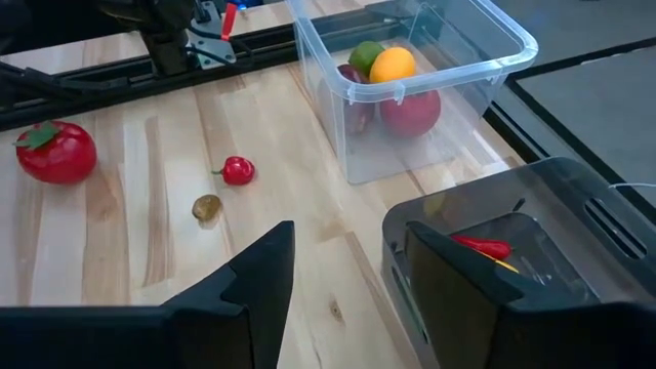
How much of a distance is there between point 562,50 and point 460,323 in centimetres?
254.5

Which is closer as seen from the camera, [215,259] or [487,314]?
[487,314]

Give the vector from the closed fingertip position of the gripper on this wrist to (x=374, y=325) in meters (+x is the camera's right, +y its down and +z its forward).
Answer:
(0.032, 0.107, 0.182)

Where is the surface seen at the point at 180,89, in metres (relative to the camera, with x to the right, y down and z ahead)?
(-0.210, -0.134, 0.479)

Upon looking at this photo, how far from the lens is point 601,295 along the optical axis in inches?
11.71

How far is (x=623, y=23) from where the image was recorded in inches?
86.14

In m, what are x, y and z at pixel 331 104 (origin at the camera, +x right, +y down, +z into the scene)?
(0.005, -0.077, 0.326)

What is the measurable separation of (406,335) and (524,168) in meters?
0.178

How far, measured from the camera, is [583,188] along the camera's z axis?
293 mm

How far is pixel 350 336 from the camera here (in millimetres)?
286

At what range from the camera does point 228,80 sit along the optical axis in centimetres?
49.1

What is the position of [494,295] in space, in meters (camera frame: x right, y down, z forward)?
(0.032, 0.021, 0.062)

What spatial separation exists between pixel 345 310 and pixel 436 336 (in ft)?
0.740

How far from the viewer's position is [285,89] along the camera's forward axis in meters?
0.477

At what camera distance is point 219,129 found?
0.432 meters

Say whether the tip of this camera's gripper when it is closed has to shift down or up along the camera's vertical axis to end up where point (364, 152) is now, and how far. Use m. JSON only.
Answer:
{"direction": "up", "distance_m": 0.049}

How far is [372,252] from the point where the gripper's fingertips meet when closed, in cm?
23.0

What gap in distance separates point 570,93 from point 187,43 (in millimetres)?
2009

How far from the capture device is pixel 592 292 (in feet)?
0.987

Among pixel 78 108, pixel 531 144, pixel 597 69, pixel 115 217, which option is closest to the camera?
pixel 115 217

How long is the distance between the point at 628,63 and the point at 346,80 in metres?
2.498

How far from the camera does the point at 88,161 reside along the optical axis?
1.209ft

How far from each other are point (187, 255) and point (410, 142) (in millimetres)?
250

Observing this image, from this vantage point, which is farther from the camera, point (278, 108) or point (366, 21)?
point (366, 21)

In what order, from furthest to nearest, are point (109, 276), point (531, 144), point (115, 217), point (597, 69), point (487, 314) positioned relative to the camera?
point (597, 69)
point (531, 144)
point (115, 217)
point (109, 276)
point (487, 314)

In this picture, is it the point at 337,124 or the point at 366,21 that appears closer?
the point at 337,124

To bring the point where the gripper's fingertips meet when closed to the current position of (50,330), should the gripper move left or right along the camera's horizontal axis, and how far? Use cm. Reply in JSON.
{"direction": "left", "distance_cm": 3.8}
